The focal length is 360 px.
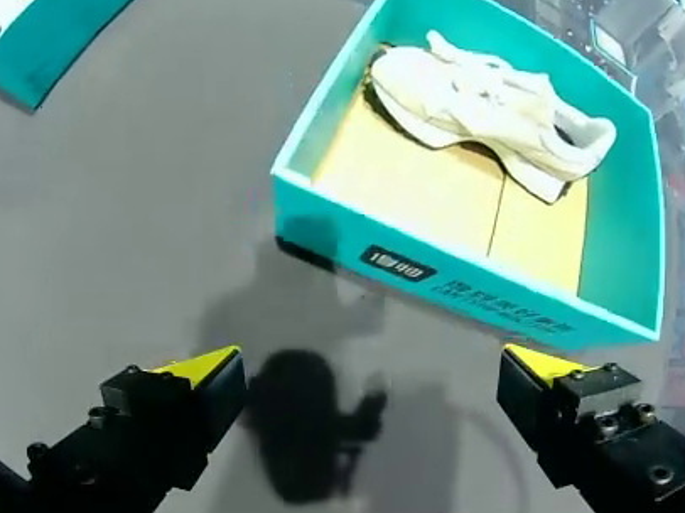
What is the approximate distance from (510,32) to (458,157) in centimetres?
16.6

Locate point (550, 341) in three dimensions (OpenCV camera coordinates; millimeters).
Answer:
(224, 98, 336)

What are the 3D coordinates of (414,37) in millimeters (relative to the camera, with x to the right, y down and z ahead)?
(87, -275, 384)

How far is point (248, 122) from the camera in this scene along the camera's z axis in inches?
14.55

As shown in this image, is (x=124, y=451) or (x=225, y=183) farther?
(x=225, y=183)

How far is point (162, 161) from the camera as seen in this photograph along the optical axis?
345 mm

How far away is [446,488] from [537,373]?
1.028ft

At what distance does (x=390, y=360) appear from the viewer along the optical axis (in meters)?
0.336

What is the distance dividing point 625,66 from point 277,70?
517 millimetres

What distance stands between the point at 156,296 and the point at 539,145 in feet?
1.353

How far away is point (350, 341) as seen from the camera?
335mm

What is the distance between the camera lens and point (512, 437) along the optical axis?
13.06 inches

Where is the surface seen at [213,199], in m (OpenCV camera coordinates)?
(-0.132, -0.055, 0.345)

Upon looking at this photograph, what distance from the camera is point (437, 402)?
33.2cm

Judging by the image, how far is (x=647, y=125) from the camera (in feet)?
1.006

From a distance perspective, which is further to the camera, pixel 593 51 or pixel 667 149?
pixel 667 149

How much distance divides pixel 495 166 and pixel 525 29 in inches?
6.79

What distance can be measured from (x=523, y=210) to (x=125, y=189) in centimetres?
45.8

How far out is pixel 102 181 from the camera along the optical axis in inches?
12.98

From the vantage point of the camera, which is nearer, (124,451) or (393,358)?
(124,451)

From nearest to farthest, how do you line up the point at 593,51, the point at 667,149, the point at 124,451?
1. the point at 124,451
2. the point at 593,51
3. the point at 667,149

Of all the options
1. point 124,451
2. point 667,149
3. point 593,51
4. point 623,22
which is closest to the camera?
point 124,451

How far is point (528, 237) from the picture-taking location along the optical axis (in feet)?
1.249
